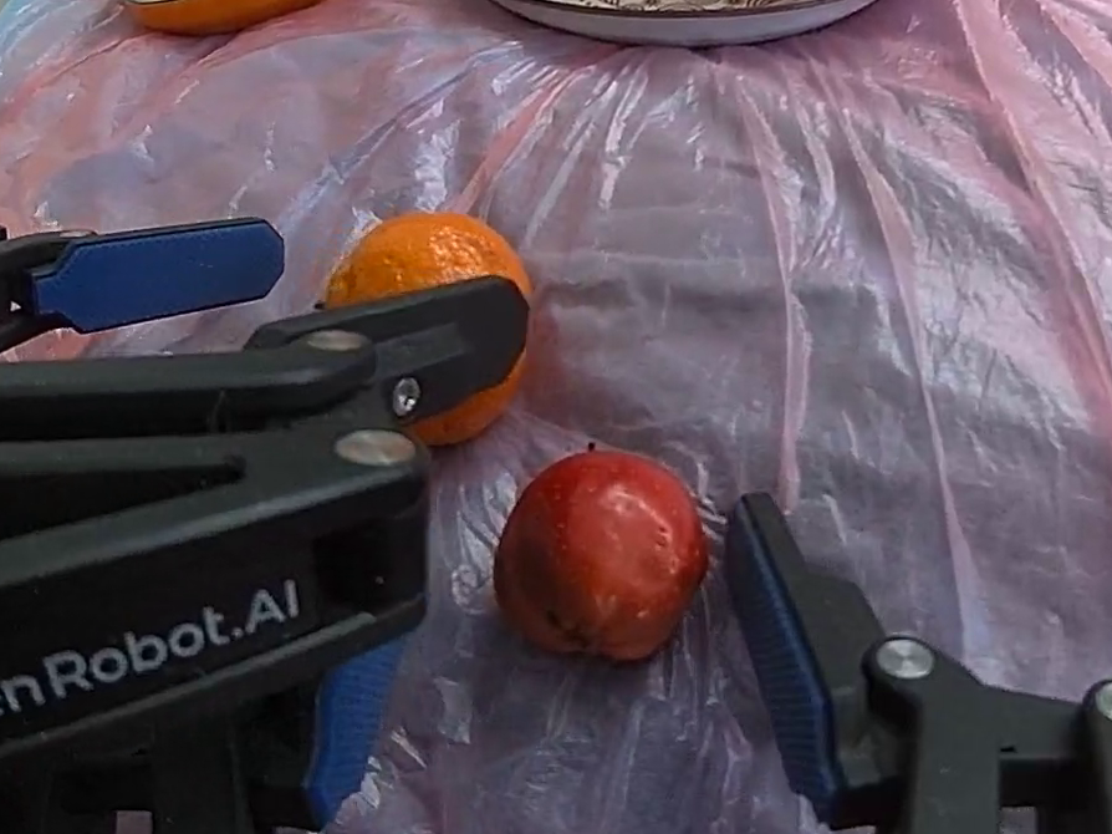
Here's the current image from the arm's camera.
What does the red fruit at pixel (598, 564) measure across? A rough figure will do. 30 mm
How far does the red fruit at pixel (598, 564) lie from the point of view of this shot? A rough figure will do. 103 mm
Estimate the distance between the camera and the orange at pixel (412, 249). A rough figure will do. 141 mm
